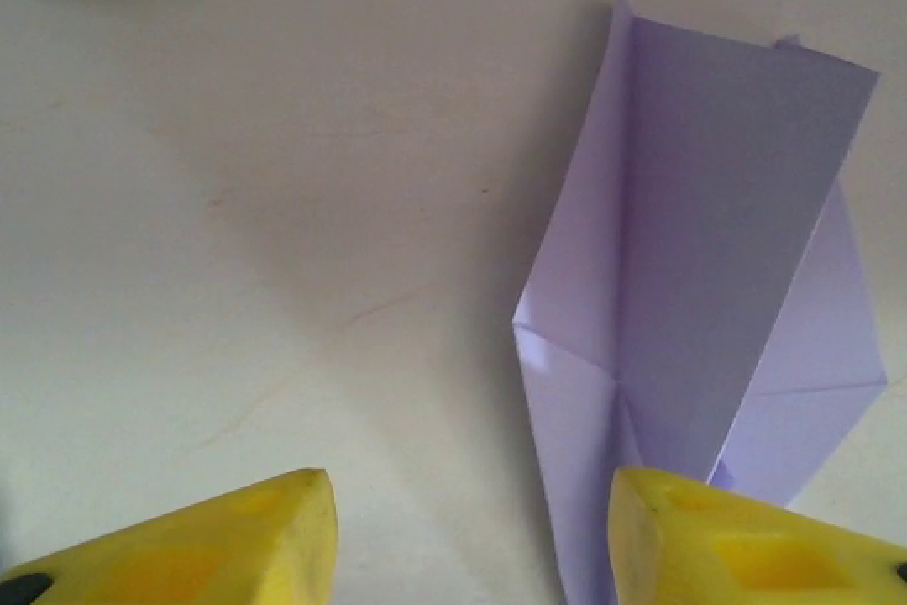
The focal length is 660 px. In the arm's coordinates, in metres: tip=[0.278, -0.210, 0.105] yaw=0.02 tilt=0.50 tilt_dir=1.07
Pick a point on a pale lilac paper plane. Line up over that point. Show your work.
Pale lilac paper plane: at (625, 311)
Where the gripper would land: (385, 382)
Offset right in the picture ≈ 0.068 m
Offset up in the picture ≈ 0.017 m
Picture right, in the arm's axes = (cos(yaw), sin(yaw)) = (cos(0.02), sin(0.02)) = (1.000, 0.020)
Picture up, in the arm's axes = (-sin(yaw), cos(yaw)) = (-0.020, 1.000)
Move = offset right · picture right + offset up · picture up = 0.068 · (1.000, 0.020) + 0.017 · (-0.020, 1.000) = (0.068, 0.018) m
Target = tip + move = (0.278, -0.210) + (0.068, 0.018) = (0.346, -0.192) m
Distance to move = √(0.068² + 0.018²) = 0.070 m
Lined up before the move (within 0.02 m)? 0.070 ≥ 0.02, so no
